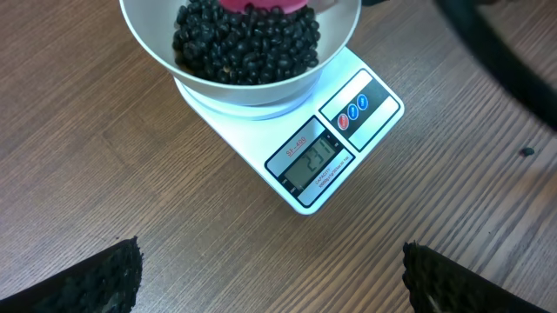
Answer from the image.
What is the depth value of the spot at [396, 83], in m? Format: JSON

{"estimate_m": 0.305}

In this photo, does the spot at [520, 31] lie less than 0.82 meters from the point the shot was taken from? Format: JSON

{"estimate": true}

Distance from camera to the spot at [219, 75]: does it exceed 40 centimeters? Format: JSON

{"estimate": false}

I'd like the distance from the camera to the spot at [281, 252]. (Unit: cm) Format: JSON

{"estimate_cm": 25.5}

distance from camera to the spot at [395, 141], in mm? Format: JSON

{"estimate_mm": 289}

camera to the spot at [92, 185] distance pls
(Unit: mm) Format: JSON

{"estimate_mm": 256}

